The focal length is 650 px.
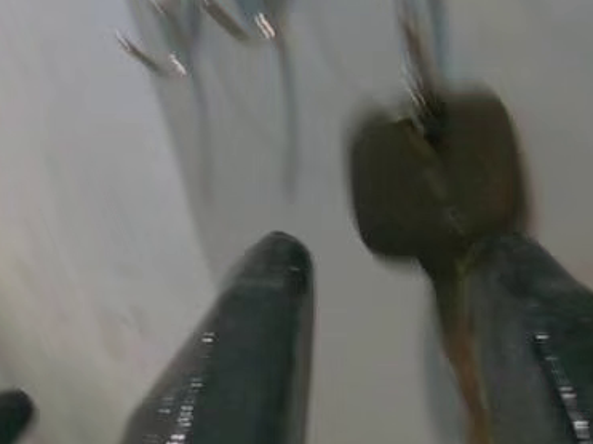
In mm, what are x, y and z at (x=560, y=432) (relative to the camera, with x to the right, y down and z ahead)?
(25, 20, 60)

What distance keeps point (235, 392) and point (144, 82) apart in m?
0.215

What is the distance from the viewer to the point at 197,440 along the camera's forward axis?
63 millimetres

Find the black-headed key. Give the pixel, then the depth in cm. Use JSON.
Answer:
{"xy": [435, 173], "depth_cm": 11.4}

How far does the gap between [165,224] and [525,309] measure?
239 millimetres

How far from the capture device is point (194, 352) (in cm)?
7.1

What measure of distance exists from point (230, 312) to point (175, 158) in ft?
0.628

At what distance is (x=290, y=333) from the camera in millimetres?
74

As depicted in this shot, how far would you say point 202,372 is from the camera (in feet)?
0.225

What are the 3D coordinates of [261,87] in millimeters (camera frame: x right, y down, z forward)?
(-10, -38, 182)

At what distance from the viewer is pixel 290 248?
91 millimetres

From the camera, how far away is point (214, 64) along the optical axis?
0.665ft

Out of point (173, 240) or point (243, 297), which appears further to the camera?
point (173, 240)

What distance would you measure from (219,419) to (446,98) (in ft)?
0.251

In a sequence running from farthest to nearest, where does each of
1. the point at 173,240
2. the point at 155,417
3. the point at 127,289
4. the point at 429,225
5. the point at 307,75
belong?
the point at 127,289 > the point at 173,240 > the point at 307,75 > the point at 429,225 > the point at 155,417

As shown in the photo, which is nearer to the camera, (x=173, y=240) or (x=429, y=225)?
(x=429, y=225)

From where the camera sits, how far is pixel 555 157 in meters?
0.104

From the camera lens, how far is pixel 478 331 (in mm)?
85
